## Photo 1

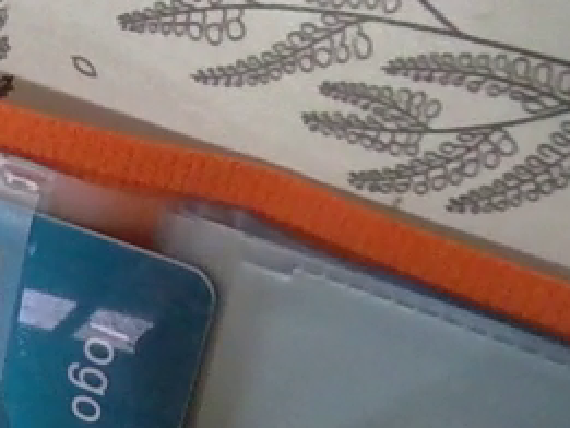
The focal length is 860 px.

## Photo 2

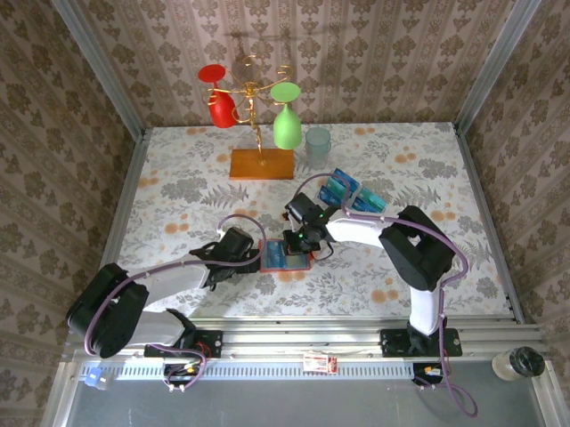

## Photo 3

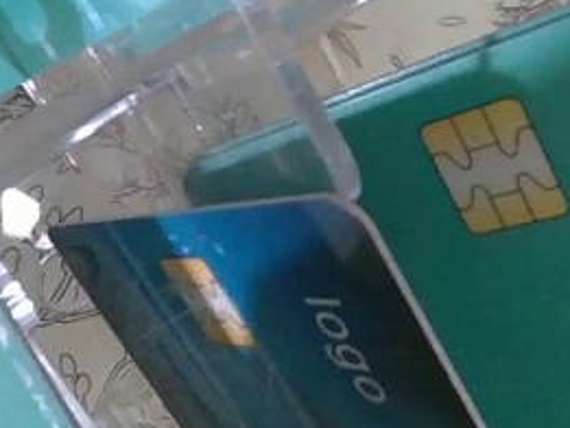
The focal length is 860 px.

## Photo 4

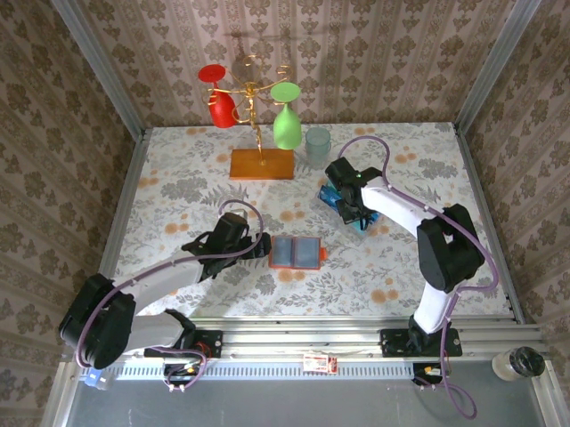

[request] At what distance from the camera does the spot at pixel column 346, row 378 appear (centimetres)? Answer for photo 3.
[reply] 7.7
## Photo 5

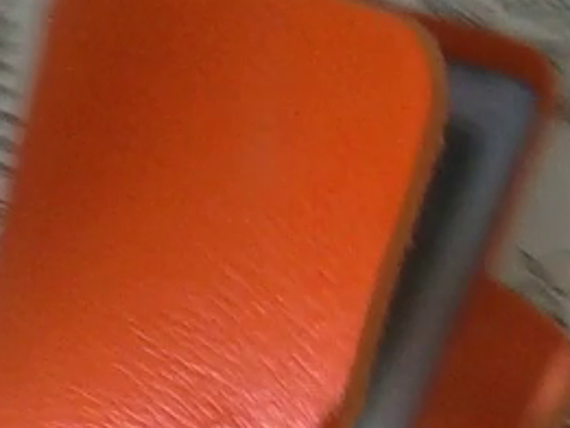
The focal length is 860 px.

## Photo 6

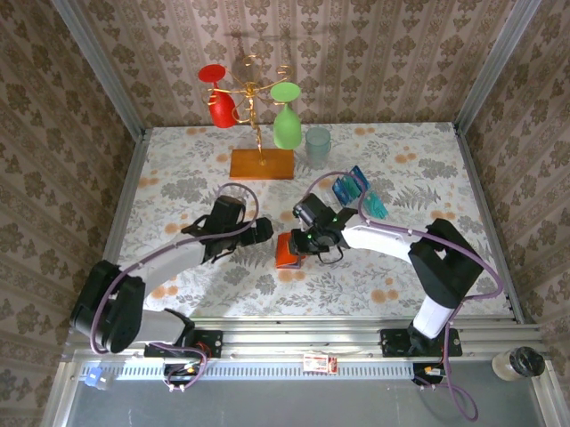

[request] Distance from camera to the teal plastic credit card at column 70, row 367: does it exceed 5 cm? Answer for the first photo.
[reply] Yes
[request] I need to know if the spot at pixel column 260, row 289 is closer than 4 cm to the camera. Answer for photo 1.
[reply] No
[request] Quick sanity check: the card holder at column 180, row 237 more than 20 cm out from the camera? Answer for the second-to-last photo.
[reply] No
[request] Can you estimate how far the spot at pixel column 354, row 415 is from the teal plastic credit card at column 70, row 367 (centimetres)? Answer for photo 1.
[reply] 2.8
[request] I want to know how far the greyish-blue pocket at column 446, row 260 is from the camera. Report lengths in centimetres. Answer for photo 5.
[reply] 11.1
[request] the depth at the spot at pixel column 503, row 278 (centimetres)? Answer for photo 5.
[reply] 12.0
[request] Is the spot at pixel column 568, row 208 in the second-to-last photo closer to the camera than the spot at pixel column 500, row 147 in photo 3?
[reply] No
